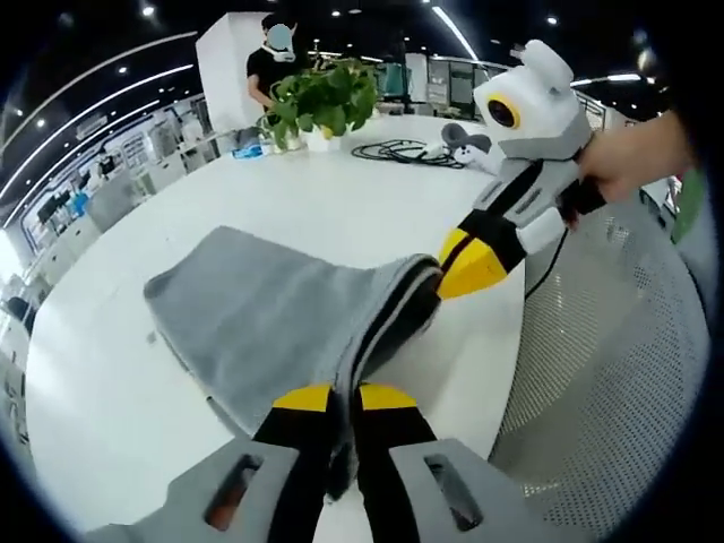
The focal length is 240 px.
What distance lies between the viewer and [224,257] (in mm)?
284

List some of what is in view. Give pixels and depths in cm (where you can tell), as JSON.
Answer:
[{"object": "person", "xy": [272, 57]}, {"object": "white mesh chair", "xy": [617, 362]}, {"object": "white table", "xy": [102, 385]}, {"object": "grey towel", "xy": [283, 322], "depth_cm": 21.3}, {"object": "potted plant", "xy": [322, 102], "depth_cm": 52.1}, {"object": "dark cable", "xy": [402, 151]}]

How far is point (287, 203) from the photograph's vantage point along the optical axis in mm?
417

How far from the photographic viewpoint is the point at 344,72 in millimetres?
492

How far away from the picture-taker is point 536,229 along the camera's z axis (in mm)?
108

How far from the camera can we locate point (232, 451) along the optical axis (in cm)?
4.8

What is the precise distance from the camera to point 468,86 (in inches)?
157.45

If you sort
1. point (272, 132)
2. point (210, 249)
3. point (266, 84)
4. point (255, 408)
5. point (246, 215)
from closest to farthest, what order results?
point (255, 408) → point (210, 249) → point (246, 215) → point (272, 132) → point (266, 84)

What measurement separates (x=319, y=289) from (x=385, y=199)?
23.2cm

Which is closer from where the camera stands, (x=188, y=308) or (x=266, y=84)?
(x=188, y=308)

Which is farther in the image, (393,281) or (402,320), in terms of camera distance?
(402,320)

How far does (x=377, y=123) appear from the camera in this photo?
3.487 feet

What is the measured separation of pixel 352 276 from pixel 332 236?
104 millimetres

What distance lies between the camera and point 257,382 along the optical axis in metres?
0.170

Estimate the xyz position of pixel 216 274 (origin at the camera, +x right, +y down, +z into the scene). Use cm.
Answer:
(-17.1, -0.2, 26.6)

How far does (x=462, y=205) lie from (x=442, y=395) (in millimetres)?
324

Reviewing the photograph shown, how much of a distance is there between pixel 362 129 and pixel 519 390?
1105mm

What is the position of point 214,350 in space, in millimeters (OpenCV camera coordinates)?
(-133, 71, 194)
